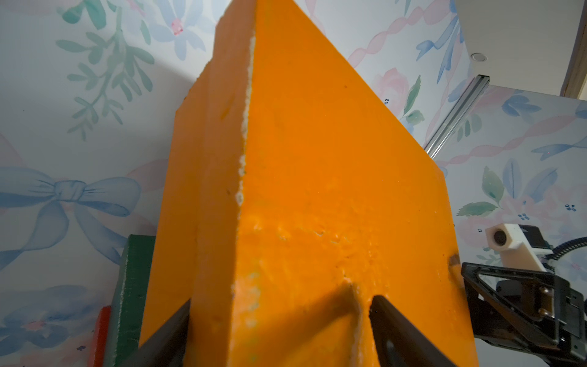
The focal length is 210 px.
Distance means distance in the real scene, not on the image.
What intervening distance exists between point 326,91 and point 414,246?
0.13 meters

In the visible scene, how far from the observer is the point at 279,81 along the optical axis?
7.5cm

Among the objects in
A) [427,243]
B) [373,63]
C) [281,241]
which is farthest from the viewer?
[373,63]

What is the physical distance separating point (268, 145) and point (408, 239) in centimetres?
13.3

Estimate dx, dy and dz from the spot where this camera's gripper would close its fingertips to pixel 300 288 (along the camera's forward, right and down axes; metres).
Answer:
(-0.027, 0.004, -0.019)

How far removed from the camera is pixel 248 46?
0.07 m

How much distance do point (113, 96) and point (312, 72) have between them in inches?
10.24

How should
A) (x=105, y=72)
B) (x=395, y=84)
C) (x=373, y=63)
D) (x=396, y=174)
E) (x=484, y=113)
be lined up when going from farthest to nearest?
(x=484, y=113)
(x=395, y=84)
(x=373, y=63)
(x=105, y=72)
(x=396, y=174)

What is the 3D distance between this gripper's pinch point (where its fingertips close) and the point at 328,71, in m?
0.10

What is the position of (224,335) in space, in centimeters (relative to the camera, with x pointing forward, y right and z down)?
(5.2, -1.7, 3.5)

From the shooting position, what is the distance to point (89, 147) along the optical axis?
0.801ft

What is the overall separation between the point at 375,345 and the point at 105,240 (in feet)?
1.23

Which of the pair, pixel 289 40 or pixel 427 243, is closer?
pixel 289 40

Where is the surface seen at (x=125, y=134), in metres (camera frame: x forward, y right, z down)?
(0.257, -0.205, -0.062)

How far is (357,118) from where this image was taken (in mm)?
119

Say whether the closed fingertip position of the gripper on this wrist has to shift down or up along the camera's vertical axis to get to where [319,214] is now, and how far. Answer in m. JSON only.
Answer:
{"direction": "up", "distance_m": 0.040}

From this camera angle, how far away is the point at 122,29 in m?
0.21

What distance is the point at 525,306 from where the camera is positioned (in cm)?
20.5

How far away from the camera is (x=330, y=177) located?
0.09 metres

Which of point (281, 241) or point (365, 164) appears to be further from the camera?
point (365, 164)

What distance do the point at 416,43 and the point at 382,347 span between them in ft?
1.69

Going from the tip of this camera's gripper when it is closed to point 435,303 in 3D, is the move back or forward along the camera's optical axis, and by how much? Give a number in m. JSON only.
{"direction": "forward", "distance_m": 0.076}

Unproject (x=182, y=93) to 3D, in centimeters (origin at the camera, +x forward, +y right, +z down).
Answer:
(26.6, -14.0, -11.4)

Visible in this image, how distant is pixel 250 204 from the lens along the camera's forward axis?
5.9 cm

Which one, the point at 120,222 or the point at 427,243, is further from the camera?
the point at 120,222

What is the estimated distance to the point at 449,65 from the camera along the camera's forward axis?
0.50m

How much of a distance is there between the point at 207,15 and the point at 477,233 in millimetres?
759
